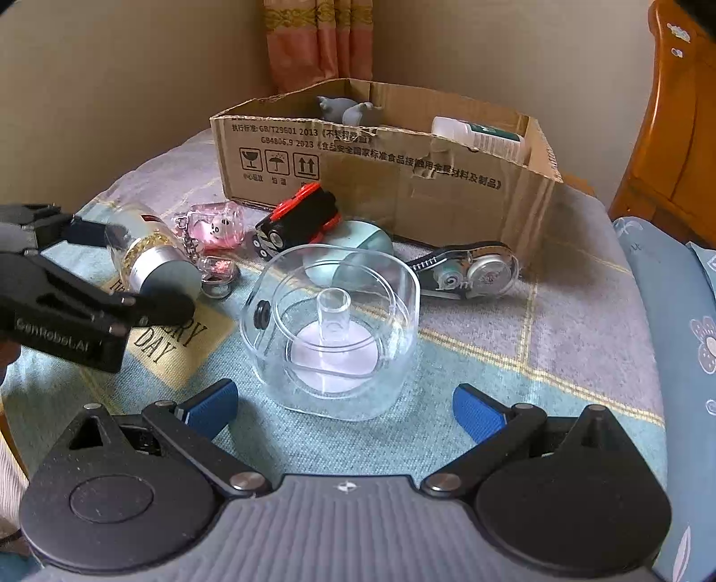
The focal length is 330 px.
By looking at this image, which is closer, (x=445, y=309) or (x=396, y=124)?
(x=445, y=309)

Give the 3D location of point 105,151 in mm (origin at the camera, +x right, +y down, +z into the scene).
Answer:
(-433, -278, 433)

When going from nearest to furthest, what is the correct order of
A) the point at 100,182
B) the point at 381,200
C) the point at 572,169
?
1. the point at 381,200
2. the point at 100,182
3. the point at 572,169

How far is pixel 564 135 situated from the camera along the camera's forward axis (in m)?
0.67

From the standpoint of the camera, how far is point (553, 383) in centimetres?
15.5

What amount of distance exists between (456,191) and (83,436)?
8.27 inches

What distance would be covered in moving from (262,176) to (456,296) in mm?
165

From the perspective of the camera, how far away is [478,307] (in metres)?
0.19

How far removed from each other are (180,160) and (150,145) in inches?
11.73

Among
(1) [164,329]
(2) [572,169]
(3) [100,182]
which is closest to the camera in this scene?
(1) [164,329]

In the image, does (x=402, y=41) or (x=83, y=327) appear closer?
(x=83, y=327)

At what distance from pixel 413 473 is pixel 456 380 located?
0.174 ft

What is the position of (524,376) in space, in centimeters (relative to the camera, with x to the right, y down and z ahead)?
(9.6, 3.8, 15.8)

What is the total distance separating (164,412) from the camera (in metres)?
0.08

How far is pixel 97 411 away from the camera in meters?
0.07

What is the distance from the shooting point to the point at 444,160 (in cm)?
17.4

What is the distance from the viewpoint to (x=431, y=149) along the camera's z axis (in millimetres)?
172

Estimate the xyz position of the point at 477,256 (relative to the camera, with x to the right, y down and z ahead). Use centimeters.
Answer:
(7.2, -2.7, 17.2)

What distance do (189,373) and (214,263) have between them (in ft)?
0.25

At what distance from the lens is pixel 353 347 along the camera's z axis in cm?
16.4

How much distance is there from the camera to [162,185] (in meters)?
0.29

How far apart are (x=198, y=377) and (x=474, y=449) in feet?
0.45

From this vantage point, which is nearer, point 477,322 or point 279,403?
point 279,403
